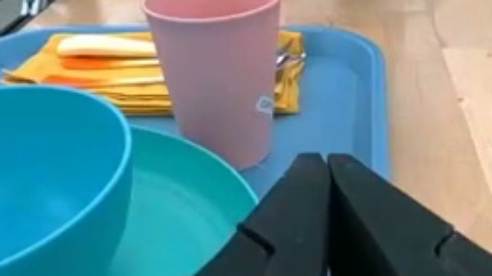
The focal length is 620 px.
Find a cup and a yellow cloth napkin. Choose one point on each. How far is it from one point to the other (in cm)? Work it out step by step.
Cup: pixel (218, 118), depth ≈ 35.0 cm
Yellow cloth napkin: pixel (142, 99), depth ≈ 46.2 cm
Gap across the image ≈ 6.5 cm
Depth gap = 46.2 − 35.0 = 11.2 cm
Total distance = √(gap across the image² + depth gap²) = √(6.5² + 11.2²) = 12.9 cm
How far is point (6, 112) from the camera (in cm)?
29.4
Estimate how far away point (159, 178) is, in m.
0.342
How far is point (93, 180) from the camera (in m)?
0.282
